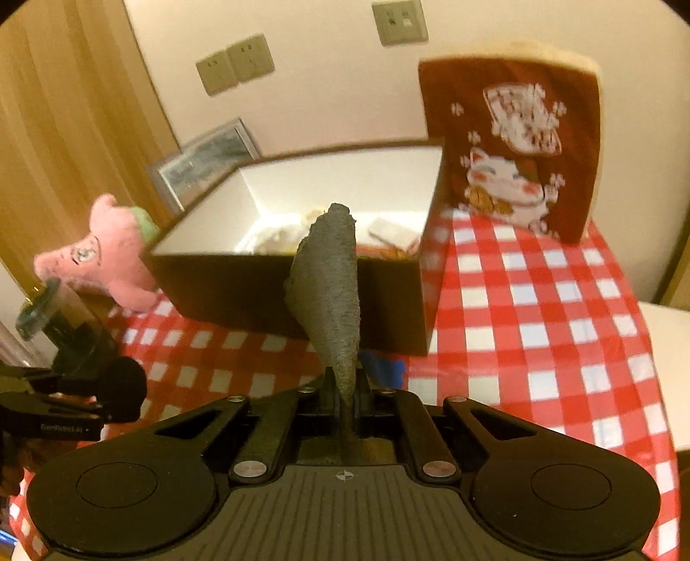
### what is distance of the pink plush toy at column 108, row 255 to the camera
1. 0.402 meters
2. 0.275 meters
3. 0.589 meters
1

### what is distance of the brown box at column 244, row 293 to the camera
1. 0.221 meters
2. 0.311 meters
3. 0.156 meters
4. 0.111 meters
2

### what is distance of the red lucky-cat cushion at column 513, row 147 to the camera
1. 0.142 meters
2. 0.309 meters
2

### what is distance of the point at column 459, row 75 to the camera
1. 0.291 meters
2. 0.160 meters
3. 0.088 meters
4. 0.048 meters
1

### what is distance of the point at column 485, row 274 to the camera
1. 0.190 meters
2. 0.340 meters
2

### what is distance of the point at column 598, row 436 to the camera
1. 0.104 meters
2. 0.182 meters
2

